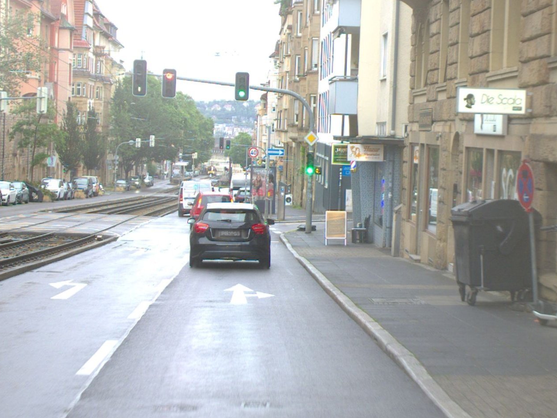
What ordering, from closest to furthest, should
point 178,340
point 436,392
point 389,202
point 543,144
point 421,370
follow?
point 436,392 → point 421,370 → point 178,340 → point 543,144 → point 389,202

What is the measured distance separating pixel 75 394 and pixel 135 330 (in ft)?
16.6

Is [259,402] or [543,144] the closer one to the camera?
[259,402]

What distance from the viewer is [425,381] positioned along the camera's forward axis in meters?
12.3

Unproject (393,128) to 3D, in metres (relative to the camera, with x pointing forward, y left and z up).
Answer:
(47.12, -3.56, 2.46)

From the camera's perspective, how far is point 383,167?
48.4 meters

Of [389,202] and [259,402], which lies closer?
[259,402]

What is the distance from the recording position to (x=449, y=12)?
33912 mm

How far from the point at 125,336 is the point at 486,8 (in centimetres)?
1421

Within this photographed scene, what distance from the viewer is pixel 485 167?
1103 inches

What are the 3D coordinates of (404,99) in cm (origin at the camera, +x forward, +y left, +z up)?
(4424, -366, 317)

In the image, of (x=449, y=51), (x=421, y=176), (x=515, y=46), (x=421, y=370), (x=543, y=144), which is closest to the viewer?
(x=421, y=370)

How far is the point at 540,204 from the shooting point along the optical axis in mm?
19418

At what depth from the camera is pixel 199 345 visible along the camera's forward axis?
15.1m

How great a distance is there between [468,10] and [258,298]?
35.6 ft

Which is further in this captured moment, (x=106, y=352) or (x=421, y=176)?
(x=421, y=176)

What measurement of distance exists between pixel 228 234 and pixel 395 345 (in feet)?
55.7

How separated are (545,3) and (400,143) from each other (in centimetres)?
2196

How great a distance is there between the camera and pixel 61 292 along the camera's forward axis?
22394 mm

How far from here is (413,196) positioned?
44.4 metres

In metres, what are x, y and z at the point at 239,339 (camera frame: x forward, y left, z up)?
(15.74, 0.40, -1.35)

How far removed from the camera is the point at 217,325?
1724cm

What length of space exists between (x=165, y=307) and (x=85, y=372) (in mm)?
7656
